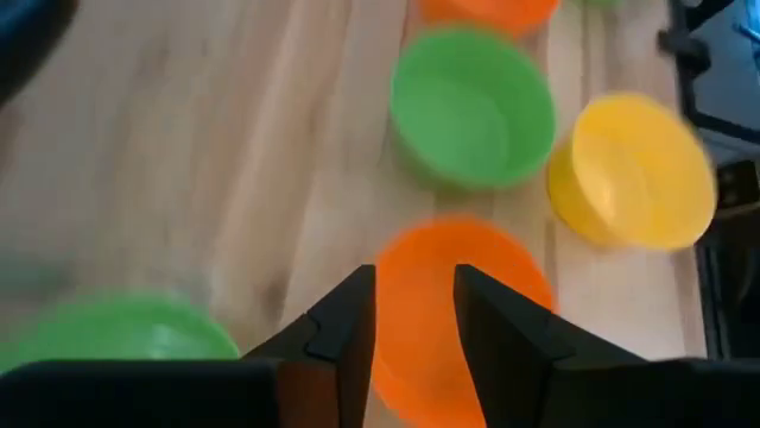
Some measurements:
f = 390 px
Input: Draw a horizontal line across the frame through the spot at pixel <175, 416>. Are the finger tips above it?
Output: Yep.
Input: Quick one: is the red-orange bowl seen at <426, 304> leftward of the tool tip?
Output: Nope
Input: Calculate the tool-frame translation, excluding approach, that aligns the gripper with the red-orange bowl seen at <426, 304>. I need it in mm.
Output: It's 18 millimetres to the right and 80 millimetres down.
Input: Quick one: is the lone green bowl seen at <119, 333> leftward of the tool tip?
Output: Yep
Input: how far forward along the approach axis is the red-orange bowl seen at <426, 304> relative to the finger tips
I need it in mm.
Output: 114 millimetres in the pointing direction.
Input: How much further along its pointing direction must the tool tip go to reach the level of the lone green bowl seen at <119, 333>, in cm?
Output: I'd say 7.9 centimetres.
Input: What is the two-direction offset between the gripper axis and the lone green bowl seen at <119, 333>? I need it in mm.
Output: To line the gripper up with the lone green bowl seen at <119, 333> in its own frame, it should move 156 millimetres to the left and 77 millimetres down.
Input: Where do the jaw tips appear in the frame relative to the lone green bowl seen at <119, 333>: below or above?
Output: In the frame, the jaw tips are above the lone green bowl seen at <119, 333>.
